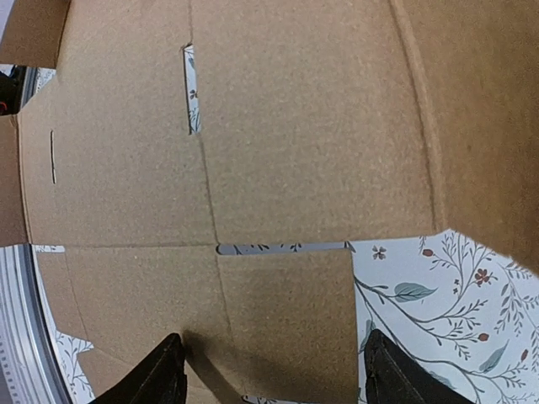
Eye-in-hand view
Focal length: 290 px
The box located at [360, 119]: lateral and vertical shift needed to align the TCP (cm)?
right 1.7 cm; up 7.9 cm

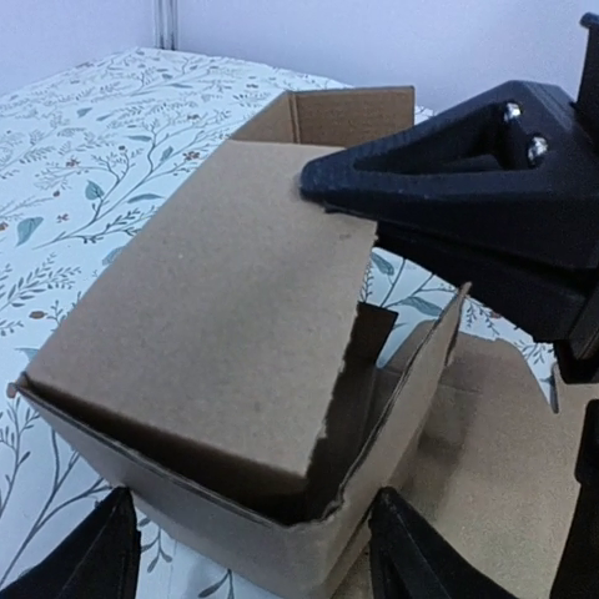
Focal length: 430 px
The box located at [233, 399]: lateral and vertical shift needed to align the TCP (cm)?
left 0.4 cm; up 4.2 cm

